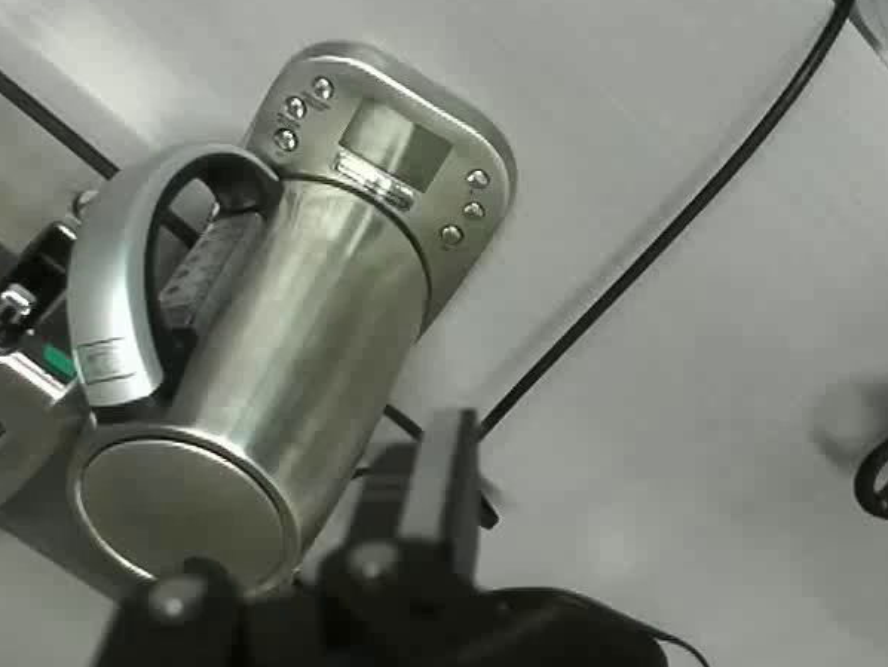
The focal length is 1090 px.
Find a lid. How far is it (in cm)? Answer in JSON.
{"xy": [171, 504], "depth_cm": 58.7}
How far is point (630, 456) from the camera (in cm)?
86.0
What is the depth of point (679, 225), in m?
0.72
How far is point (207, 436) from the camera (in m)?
0.56
